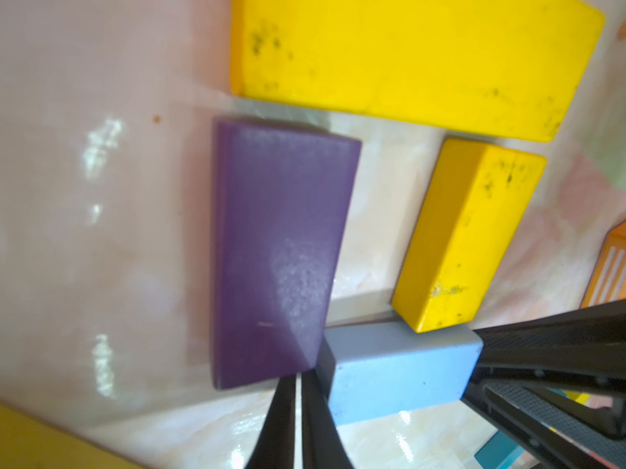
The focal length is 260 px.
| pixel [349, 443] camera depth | 13.6 centimetres. |
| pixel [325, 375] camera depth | 8.5 centimetres. |
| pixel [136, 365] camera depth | 6.9 centimetres. |
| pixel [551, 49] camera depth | 6.4 centimetres. |
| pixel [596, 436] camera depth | 9.5 centimetres. |
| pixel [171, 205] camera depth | 5.7 centimetres. |
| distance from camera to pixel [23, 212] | 4.7 centimetres. |
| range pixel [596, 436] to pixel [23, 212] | 17.3 centimetres. |
